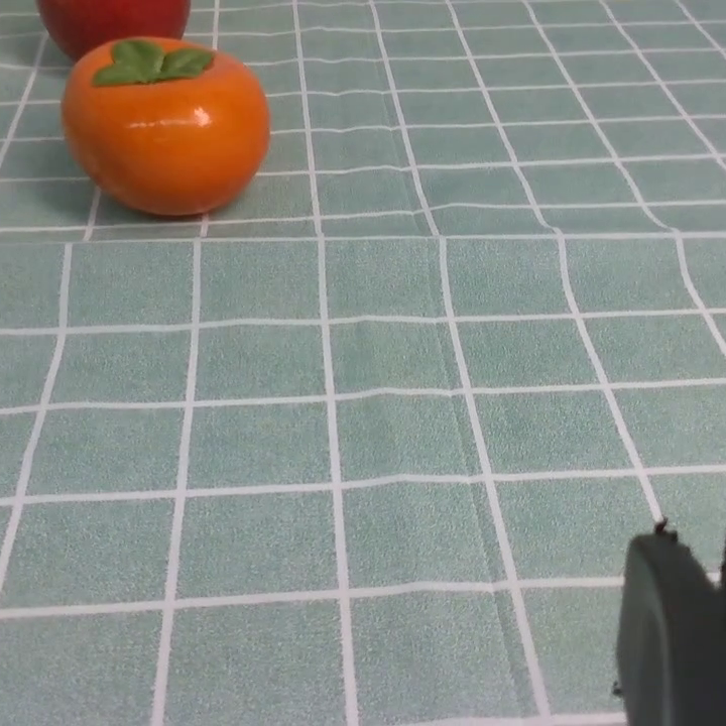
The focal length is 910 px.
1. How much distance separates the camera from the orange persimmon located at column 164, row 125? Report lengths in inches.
The camera is 14 in from the orange persimmon located at column 164, row 125.
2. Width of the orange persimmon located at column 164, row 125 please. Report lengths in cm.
Looks like 8 cm.
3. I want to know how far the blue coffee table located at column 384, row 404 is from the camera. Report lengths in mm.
The blue coffee table located at column 384, row 404 sits about 307 mm away.
